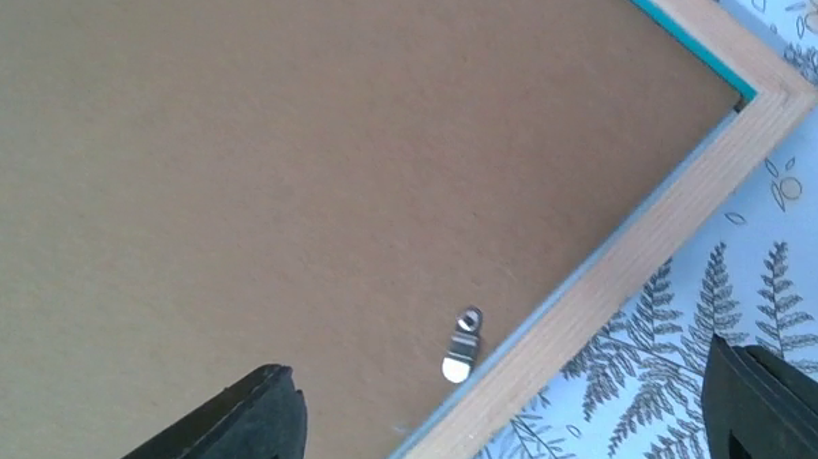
How far past the fingertips, in the pointing direction, is the metal clip at (465, 338)? -> about 82 mm
Looking at the image, how far left or right of the fingertips is the metal clip at (465, 338)? -> 13 mm to the left
